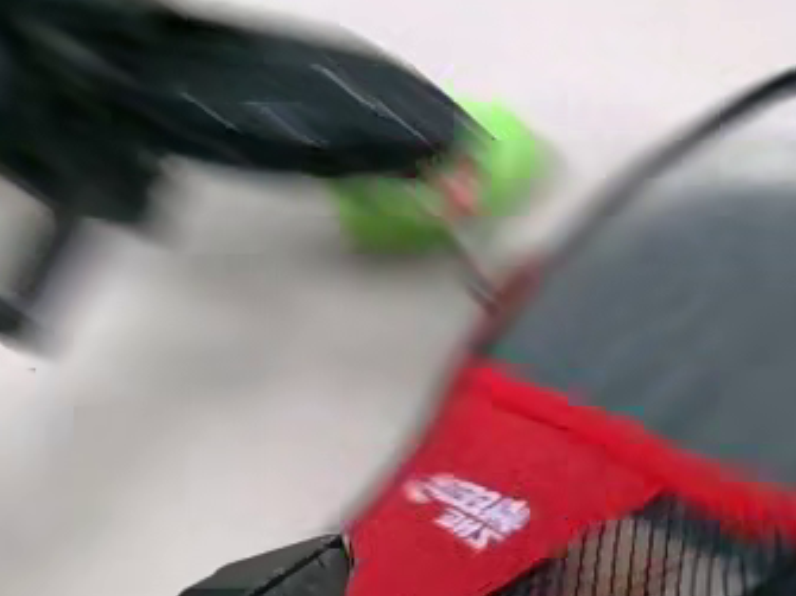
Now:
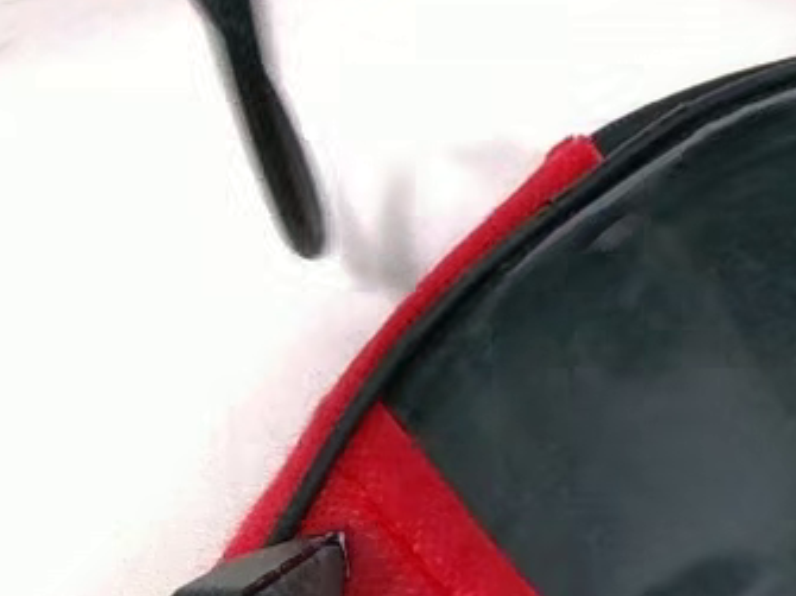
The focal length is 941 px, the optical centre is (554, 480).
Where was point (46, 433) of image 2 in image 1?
out of view
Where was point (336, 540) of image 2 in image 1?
on the gripper
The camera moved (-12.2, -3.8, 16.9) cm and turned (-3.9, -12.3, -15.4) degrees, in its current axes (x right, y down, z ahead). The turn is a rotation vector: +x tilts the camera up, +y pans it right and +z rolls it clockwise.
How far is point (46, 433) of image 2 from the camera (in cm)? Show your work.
In image 1: out of view, so can't triangulate
Depth by eye ≈ 12.9 cm
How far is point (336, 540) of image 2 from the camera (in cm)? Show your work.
In image 1: it moves with the camera, so can't triangulate
Depth by eye ≈ 10.0 cm
